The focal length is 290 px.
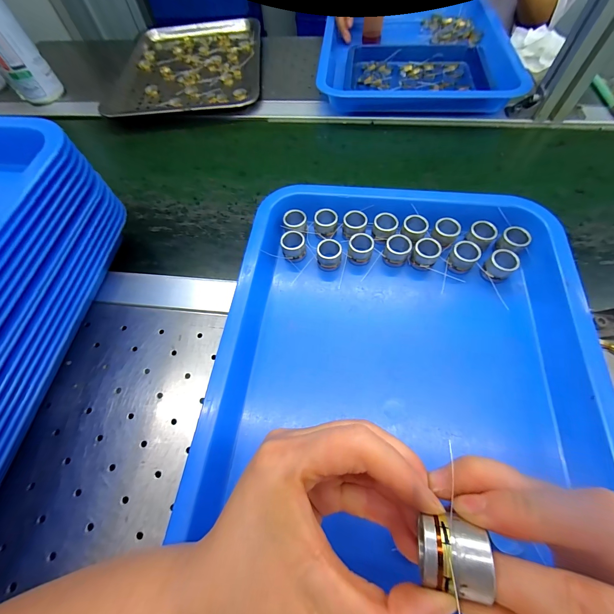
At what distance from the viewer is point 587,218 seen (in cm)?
33.4

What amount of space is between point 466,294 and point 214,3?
1733mm

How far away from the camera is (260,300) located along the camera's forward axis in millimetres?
282

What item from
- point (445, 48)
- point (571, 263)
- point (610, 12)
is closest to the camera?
point (571, 263)

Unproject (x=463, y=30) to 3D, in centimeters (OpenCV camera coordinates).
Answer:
(27.5, -48.5, 50.9)

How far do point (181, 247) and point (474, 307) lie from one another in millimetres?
321

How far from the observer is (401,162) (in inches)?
15.37

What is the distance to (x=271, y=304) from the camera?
0.290 meters

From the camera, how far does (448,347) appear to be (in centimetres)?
26.3

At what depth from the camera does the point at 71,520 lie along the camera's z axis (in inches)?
8.67

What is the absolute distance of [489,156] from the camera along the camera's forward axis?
0.388 m

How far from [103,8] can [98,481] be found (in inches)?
80.51

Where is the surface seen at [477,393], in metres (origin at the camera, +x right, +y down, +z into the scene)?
(0.144, 0.073, 0.245)

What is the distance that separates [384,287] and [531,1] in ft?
2.481

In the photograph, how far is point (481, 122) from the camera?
0.422 meters

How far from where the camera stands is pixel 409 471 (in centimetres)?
11.9

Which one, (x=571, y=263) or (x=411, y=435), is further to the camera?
(x=571, y=263)

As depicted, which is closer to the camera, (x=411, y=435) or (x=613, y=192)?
(x=411, y=435)

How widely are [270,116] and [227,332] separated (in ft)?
1.264

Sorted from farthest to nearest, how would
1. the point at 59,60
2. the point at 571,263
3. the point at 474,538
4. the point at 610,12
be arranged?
the point at 59,60 → the point at 610,12 → the point at 571,263 → the point at 474,538

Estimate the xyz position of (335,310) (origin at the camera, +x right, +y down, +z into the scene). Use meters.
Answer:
(0.028, 0.004, 0.285)

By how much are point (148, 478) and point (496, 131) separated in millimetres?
589

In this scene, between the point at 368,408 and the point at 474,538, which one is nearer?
the point at 474,538
